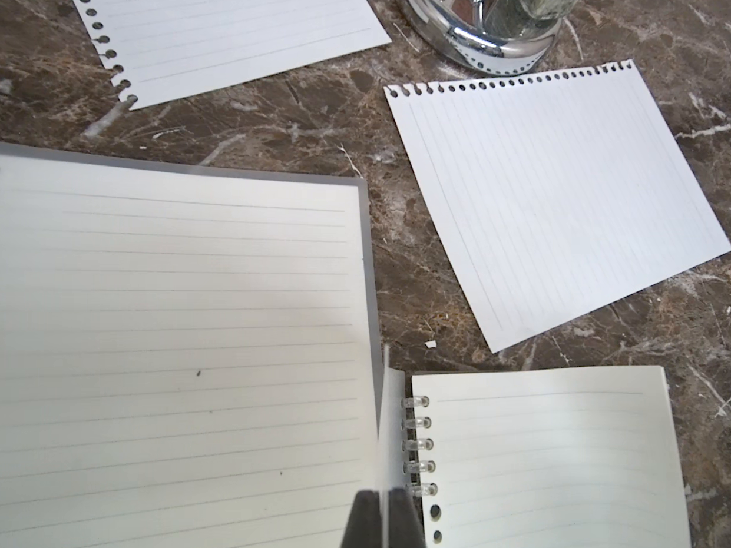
What depth would a depth sensor at the camera report for the spot at pixel x=659, y=34 in inches? Answer in JSON.
=> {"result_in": 15.1}
Tell me how far into the scene the spot at pixel x=459, y=10 sits, measured from the camera. In inches, please. Answer in JSON.
=> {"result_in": 11.3}
What depth does the camera see the spot at pixel x=343, y=82 at in inches? Answer in JSON.
=> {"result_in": 10.4}
Straight-line distance, the spot at pixel x=459, y=10 to the spot at pixel x=713, y=236 in inches? Answer in JSON.
=> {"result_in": 10.2}
Looking at this photo, what's the depth of the spot at pixel x=713, y=236 in inches? Answer in JSON.
=> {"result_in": 12.2}
How far away from the viewer does the spot at pixel x=682, y=234 sit in inches? Answer in JSON.
=> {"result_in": 11.9}
Along the viewing direction, how far away is the spot at pixel x=354, y=449 in inches? Answer in JSON.
=> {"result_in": 7.4}
Can you measure the spot at pixel x=682, y=234 to the spot at pixel x=659, y=34 in inches? Answer in JSON.
=> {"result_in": 8.2}
